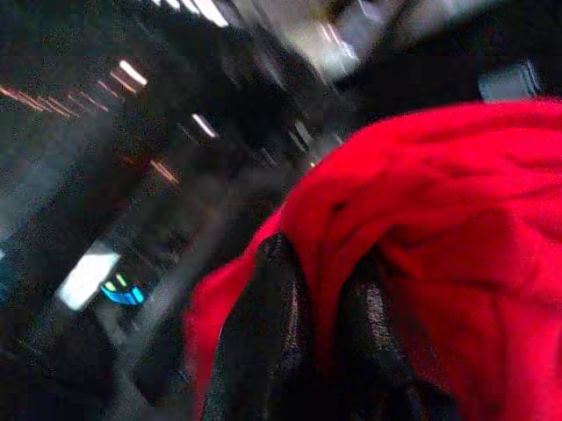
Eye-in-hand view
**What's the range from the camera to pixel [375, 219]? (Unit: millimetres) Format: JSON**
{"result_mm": 72}

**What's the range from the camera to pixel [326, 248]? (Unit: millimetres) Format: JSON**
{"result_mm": 74}

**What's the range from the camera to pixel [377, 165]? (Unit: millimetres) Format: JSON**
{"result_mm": 78}

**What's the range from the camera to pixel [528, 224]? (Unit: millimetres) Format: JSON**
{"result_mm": 75}

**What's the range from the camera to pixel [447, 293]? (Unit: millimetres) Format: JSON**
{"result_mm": 76}

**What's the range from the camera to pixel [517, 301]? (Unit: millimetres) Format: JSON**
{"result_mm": 72}

